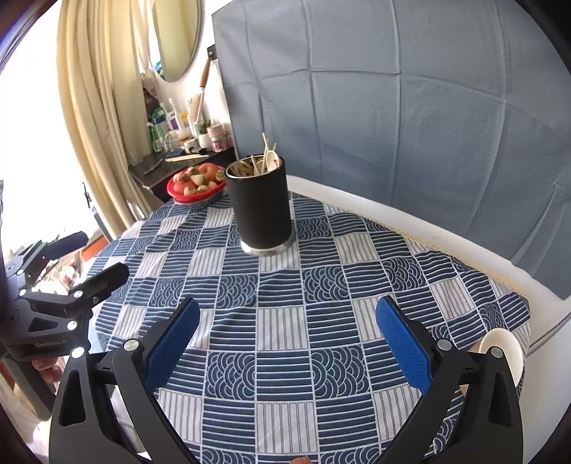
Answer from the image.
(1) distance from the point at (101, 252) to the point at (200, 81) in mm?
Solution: 640 mm.
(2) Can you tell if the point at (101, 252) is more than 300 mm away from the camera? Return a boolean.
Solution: True
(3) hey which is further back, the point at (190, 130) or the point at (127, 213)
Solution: The point at (127, 213).
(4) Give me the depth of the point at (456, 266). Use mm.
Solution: 318 mm.
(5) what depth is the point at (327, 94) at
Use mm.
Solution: 409 mm.
